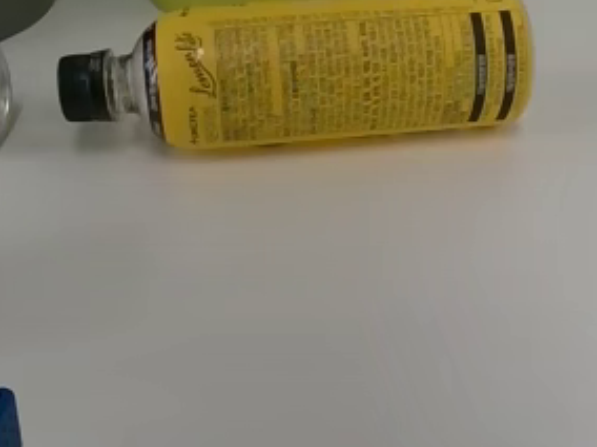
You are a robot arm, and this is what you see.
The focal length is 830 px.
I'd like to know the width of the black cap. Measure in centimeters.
2.0
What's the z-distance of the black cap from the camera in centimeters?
35.6
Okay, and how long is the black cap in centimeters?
2.8
